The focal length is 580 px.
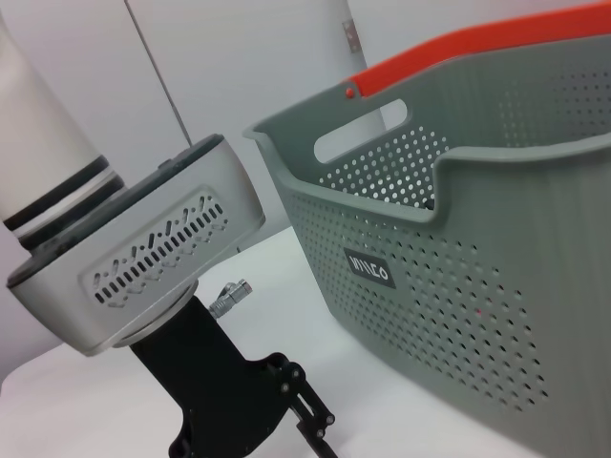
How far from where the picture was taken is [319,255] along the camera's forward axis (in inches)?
18.39

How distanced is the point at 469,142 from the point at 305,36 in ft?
1.036

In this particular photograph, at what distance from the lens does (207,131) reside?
779mm

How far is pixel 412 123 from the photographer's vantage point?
57.3 cm

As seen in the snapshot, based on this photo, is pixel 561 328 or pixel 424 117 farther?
pixel 424 117

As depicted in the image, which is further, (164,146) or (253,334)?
(164,146)

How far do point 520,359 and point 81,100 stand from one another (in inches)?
24.17

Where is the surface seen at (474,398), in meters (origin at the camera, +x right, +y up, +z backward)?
(0.099, -0.101, -0.353)

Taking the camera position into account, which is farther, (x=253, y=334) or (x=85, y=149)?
(x=253, y=334)

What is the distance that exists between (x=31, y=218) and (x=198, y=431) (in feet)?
0.454

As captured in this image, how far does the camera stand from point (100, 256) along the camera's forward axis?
26.0cm

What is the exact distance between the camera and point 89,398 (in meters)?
0.582

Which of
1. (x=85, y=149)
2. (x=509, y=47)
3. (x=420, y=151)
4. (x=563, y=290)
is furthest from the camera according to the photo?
(x=420, y=151)

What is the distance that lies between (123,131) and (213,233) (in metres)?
0.511

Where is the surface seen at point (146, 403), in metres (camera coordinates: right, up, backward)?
(-0.152, -0.157, -0.537)

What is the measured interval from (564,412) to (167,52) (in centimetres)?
62.8

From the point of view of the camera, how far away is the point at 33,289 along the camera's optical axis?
251 millimetres

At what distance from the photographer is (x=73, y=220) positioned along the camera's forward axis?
0.268 meters

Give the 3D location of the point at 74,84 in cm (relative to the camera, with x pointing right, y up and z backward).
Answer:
(-28.6, 18.0, -70.7)

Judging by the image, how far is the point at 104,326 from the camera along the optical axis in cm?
26.5

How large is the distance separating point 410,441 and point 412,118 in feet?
1.037

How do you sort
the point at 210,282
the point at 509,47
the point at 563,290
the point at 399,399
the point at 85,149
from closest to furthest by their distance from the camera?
the point at 563,290
the point at 85,149
the point at 399,399
the point at 509,47
the point at 210,282

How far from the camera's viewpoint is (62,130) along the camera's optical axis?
27.3cm
